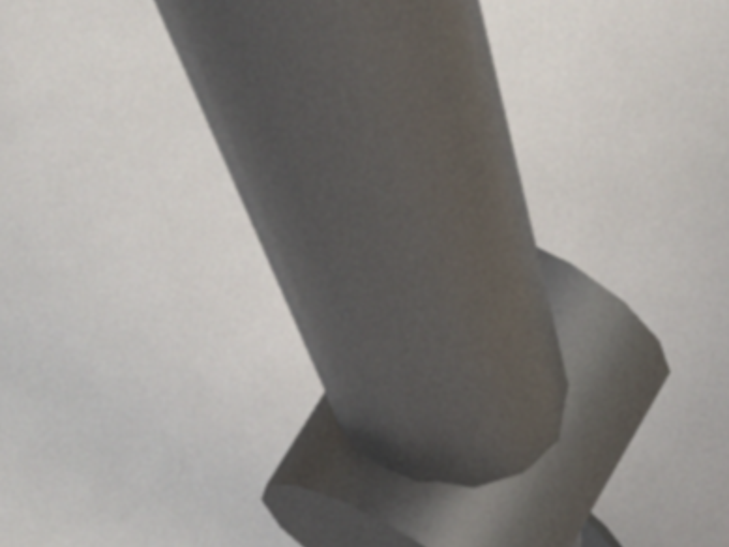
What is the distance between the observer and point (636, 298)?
2.675 feet

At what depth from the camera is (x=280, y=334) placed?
2.692 feet

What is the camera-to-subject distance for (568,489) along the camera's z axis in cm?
57.5

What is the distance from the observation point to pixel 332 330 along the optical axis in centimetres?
50.0

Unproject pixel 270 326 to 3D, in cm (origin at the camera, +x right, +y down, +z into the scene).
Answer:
(-3.1, 1.8, 82.2)

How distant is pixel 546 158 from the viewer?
0.840m

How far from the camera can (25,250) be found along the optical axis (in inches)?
33.15

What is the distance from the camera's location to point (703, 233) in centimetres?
82.3

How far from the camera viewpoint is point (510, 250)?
1.612 ft

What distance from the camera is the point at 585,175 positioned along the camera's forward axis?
836mm
